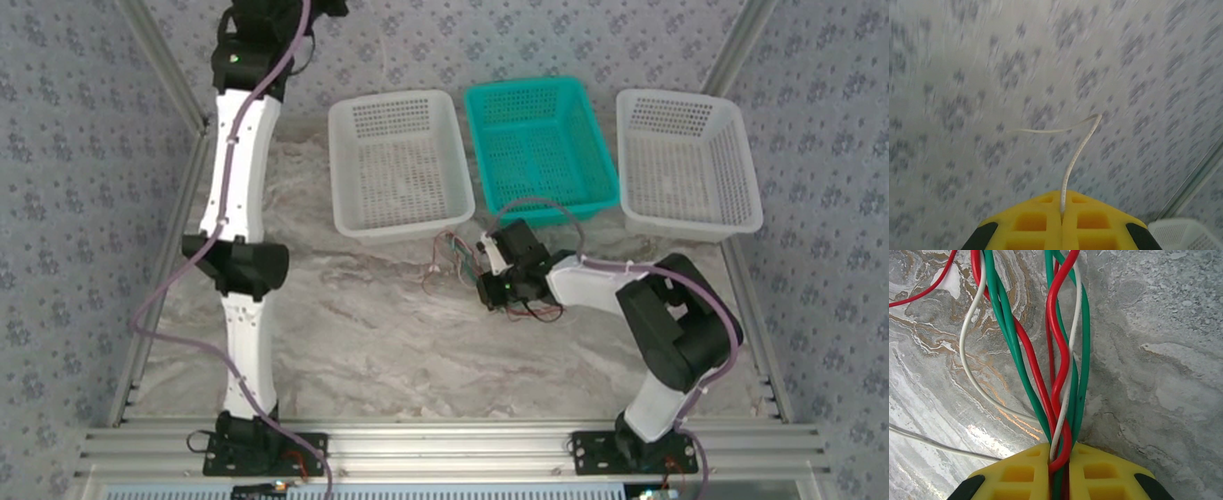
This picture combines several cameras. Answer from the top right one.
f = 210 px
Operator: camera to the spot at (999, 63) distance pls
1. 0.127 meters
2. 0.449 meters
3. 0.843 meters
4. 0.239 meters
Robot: 4. 0.239 meters
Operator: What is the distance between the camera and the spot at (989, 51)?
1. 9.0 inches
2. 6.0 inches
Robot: 1. 9.0 inches
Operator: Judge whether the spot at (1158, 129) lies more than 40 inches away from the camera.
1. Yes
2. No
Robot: 2. No
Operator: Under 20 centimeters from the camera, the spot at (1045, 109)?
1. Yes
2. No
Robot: 2. No
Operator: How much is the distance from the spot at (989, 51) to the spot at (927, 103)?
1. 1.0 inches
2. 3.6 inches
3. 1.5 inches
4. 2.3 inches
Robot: 2. 3.6 inches
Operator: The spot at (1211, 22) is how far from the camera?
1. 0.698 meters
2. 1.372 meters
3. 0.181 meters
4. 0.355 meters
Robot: 4. 0.355 meters
